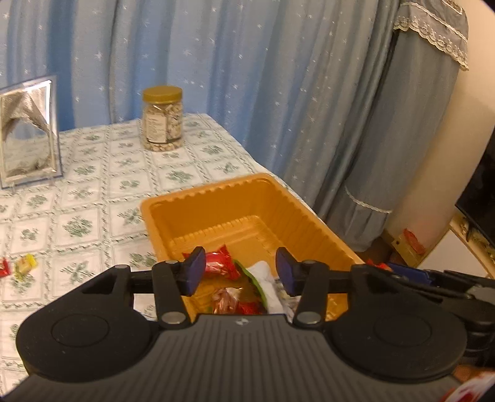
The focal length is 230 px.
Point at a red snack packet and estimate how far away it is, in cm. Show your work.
Pixel: (219, 261)
Endpoints: (207, 273), (233, 260)
Apparent size = √((233 − 207)² + (273 − 260)²) = 29 px
Real size ≈ 3.6 cm
Distance = focal length × real size ÷ apparent size = 230 × 3.6 ÷ 29 = 28.6 cm
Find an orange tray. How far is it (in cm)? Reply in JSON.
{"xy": [250, 214], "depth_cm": 38.8}
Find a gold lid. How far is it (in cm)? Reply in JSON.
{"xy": [164, 94], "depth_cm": 45.1}
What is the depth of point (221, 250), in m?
0.29
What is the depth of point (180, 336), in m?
0.05
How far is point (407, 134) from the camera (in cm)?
89.2
